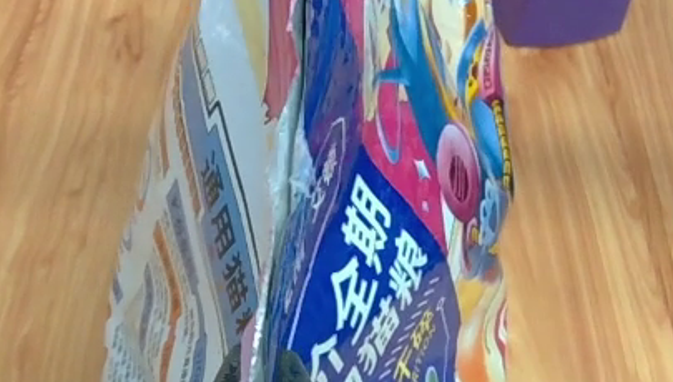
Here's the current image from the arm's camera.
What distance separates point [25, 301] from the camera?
Point [25, 301] appears at a camera distance of 41.4 centimetres.
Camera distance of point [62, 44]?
From where the picture was taken, point [62, 44] is about 53.9 centimetres away.
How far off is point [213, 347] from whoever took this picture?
From where the picture was taken, point [213, 347] is about 14.8 centimetres away.
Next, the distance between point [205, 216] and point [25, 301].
The 3D distance between point [205, 216] and point [25, 301] comes to 30.1 centimetres.
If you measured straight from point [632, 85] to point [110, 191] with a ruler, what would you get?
The vector from point [632, 85] to point [110, 191] has a length of 38.2 centimetres.
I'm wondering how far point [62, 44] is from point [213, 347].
The 3D distance between point [213, 347] and point [62, 44] comes to 45.4 centimetres.
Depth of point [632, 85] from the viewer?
The range from the camera to point [632, 85] is 55.7 centimetres.
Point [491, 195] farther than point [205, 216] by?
The distance from the camera to point [491, 195] exceeds that to point [205, 216] by 10.1 centimetres.
